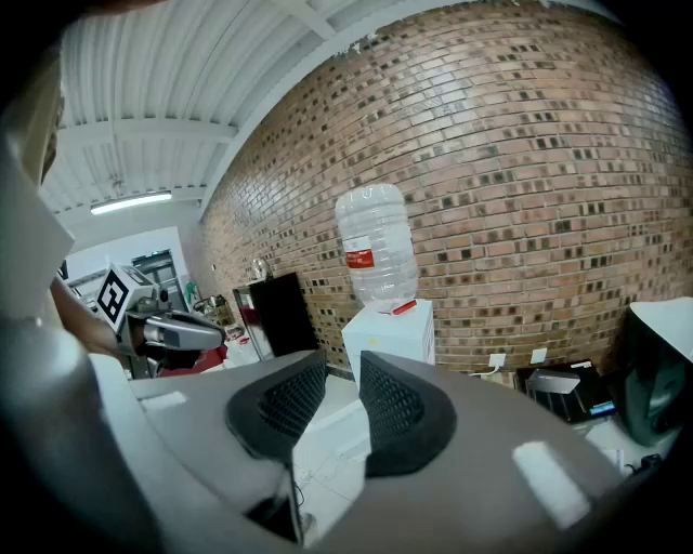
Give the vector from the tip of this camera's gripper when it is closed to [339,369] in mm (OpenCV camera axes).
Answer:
(-25, 813, 1224)

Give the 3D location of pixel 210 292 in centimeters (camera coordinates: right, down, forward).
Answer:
(-335.3, 52.5, 348.6)

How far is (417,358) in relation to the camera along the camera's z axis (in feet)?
1.498

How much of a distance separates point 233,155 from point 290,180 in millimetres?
1130

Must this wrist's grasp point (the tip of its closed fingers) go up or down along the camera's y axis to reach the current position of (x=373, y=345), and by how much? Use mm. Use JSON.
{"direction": "down", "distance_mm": 204}

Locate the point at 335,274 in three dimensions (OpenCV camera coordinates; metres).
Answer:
(-0.053, 0.015, 1.089)

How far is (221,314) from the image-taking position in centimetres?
275.5

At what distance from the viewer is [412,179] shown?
67.8 centimetres

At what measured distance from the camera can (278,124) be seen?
98.5 cm

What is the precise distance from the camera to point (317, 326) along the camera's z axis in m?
1.348

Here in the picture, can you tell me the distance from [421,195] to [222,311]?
360.5 cm

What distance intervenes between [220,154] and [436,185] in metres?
2.631

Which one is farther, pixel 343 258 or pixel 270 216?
pixel 270 216

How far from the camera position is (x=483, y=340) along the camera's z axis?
66.9cm

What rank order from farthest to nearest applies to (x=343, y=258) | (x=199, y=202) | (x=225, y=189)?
(x=199, y=202) > (x=225, y=189) > (x=343, y=258)

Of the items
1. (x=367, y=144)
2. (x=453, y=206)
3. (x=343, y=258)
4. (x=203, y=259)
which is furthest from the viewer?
(x=203, y=259)

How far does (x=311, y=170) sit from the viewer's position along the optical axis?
3.136ft

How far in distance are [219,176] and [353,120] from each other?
205.7 centimetres

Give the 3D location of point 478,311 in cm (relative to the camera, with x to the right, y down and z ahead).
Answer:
(66.4, 19.3, 66.4)

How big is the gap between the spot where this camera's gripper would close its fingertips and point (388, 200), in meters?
0.464

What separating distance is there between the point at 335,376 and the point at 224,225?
2.303 m

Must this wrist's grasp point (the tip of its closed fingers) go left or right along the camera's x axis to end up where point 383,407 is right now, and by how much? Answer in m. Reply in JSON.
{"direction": "right", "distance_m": 0.030}

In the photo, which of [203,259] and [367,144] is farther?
[203,259]

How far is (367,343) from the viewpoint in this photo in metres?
0.550

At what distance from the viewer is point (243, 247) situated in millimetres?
1738

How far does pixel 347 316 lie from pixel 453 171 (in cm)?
104.5

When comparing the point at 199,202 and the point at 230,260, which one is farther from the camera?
the point at 199,202
